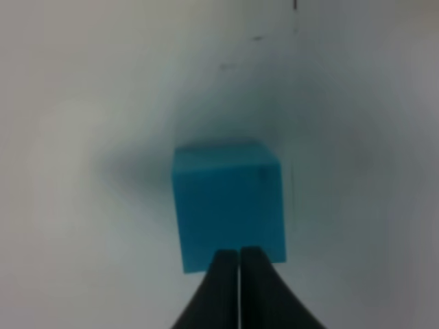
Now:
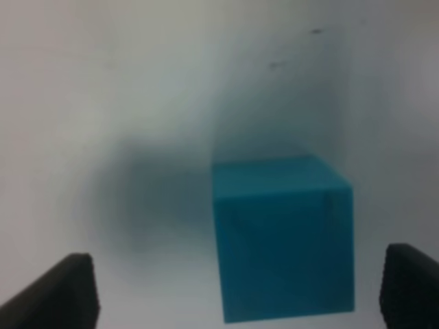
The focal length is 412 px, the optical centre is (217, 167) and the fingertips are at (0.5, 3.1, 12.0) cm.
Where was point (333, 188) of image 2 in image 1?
[265, 164]
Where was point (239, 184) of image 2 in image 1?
[194, 162]
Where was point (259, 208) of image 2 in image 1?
[209, 179]
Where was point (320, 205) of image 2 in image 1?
[255, 177]
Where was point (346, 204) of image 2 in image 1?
[277, 174]
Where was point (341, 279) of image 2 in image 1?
[275, 232]
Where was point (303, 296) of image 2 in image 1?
[245, 247]
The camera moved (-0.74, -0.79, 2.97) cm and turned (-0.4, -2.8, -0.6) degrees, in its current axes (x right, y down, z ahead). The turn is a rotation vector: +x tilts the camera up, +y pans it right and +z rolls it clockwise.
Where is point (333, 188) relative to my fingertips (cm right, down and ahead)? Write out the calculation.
Same point in image 1: (265, 164)
Lens distortion: small
Without the rotation = (265, 164) rotated by (0.4, 2.8, 0.6) degrees = (286, 162)
Shift in x = 286 - 333 = -47 px
Pixels from centre = 286 - 217 = 69 px
Depth = (focal length * move right - pixels from centre * move ahead) / shift = (412 * (-0.74) - 69 * 2.97) / (-47) = (-304.88 - 204.93) / (-47) = -509.81 / (-47) = 10.8 cm
Right of the camera = (x - centre x) * depth / focal length = (333 - 217) * 10.8 / 412 = 3.0 cm
Down from the camera = (y - centre y) * depth / focal length = (188 - 167) * 10.8 / 412 = 0.6 cm
From the fingertips = (right, down, depth) - fingertips = (3.0, 0.6, 10.8) - (0.5, 3.1, 12.0) = (2.5, -2.5, -1.2) cm
Between the fingers? no
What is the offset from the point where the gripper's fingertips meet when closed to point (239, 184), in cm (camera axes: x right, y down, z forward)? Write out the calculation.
Same point in image 1: (194, 162)
Lens distortion: small
Without the rotation = (194, 162) rotated by (0.4, 2.8, 0.6) degrees = (214, 159)
Shift in x = 214 - 239 = -25 px
Pixels from centre = 214 - 217 = -3 px
Depth = (focal length * move right - pixels from centre * move ahead) / shift = (412 * (-0.74) - (-3) * 2.97) / (-25) = (-304.88 - (-8.91)) / (-25) = -295.97 / (-25) = 11.8 cm
Right of the camera = (x - centre x) * depth / focal length = (239 - 217) * 11.8 / 412 = 0.6 cm
Down from the camera = (y - centre y) * depth / focal length = (184 - 167) * 11.8 / 412 = 0.5 cm
From the fingertips = (right, down, depth) - fingertips = (0.6, 0.5, 11.8) - (0.5, 3.1, 12.0) = (0.1, -2.6, -0.2) cm
Between the fingers? no
